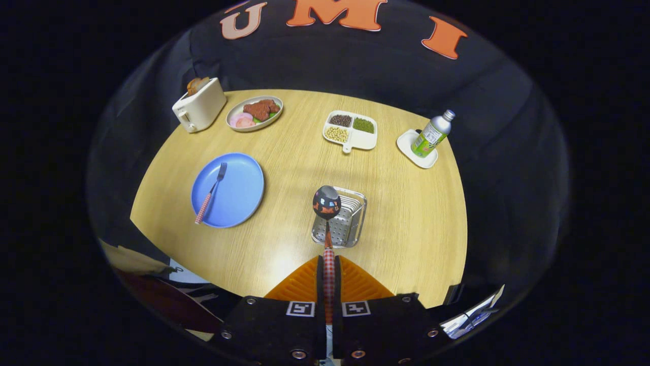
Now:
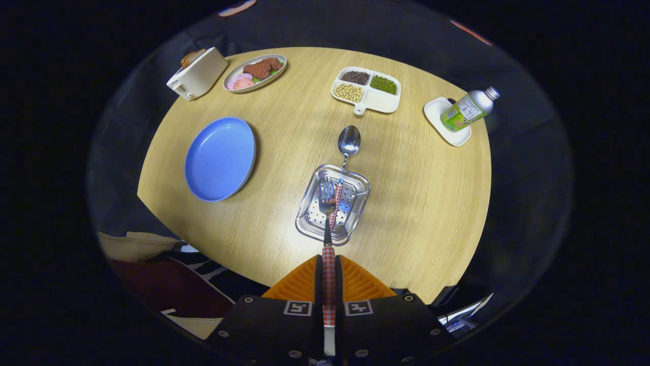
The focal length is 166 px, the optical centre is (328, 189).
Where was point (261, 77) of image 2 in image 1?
[261, 118]
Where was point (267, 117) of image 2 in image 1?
[270, 156]
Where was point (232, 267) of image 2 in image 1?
[240, 292]
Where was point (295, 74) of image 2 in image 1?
[291, 117]
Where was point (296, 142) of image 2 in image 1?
[297, 176]
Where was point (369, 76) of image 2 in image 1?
[352, 118]
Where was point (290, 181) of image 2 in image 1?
[295, 209]
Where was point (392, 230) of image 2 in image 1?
[387, 242]
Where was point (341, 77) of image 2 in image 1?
[329, 121]
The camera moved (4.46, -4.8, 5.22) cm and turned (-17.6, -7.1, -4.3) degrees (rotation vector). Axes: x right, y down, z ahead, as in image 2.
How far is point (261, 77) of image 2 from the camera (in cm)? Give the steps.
Match in image 1: (261, 118)
Lens distortion: too large to triangulate
Depth by eye: about 31.3 cm
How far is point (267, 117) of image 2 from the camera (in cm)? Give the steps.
Match in image 1: (270, 156)
Lens distortion: too large to triangulate
Depth by eye: about 31.9 cm
